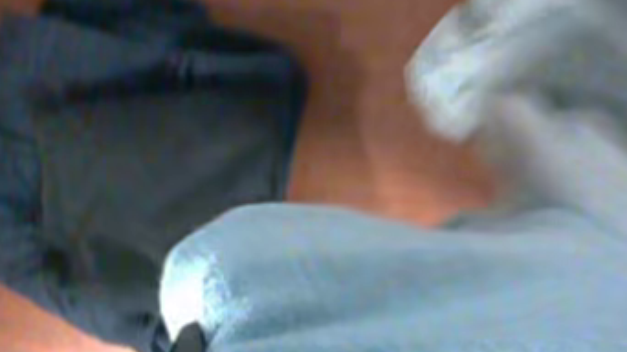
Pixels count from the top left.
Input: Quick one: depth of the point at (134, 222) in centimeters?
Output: 37.6 centimeters
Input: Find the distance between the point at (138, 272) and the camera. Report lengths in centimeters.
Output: 37.5 centimeters
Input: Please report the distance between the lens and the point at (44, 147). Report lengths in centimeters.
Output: 38.9 centimeters
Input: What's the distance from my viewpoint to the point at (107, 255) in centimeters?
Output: 37.8 centimeters
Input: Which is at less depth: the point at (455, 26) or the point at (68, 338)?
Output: the point at (455, 26)
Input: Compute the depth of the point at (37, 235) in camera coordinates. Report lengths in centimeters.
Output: 40.3 centimeters
